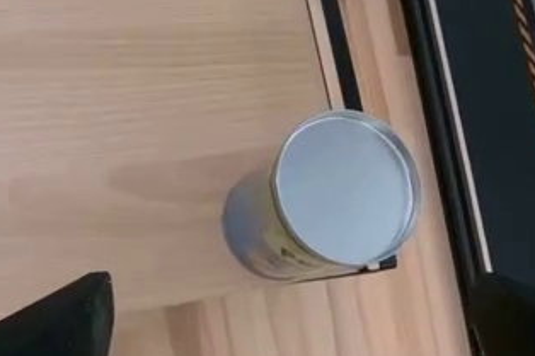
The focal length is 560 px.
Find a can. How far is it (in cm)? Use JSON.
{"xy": [319, 212], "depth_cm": 23.0}
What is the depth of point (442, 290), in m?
0.514
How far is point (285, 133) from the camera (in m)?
0.342
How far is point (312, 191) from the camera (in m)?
0.231
